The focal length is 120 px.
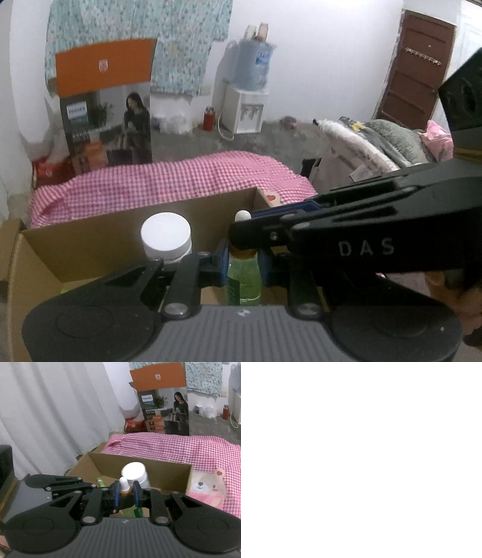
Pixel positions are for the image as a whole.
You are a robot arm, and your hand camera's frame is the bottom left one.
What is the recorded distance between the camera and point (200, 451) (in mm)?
372

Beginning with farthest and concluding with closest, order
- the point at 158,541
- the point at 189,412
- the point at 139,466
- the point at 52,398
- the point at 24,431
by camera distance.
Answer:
1. the point at 189,412
2. the point at 52,398
3. the point at 24,431
4. the point at 139,466
5. the point at 158,541

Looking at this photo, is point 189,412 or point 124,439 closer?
point 124,439

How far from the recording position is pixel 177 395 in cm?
84.9

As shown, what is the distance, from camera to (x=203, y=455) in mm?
357

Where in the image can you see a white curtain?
[49,411]

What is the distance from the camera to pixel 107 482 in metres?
0.43

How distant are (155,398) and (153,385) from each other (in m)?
0.13

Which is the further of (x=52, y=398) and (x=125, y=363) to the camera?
(x=125, y=363)

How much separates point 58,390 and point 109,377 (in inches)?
21.96

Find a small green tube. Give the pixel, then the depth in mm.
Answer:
(100,482), 418 mm

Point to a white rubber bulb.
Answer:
[123, 483]

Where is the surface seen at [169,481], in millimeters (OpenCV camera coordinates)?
(126, 56, 303)

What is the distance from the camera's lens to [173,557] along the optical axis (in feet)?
0.11

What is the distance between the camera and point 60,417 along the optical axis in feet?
3.53

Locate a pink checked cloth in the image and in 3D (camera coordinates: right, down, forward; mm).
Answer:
(182, 451), at (219, -31, 406)

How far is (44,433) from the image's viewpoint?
0.99 m

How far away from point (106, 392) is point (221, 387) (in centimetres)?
142.5

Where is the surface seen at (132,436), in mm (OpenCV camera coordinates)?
(53, -105, 537)

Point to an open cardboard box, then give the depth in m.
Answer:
(157, 473), 0.306 m

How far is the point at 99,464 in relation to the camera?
1.366ft

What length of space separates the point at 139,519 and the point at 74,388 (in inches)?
54.98
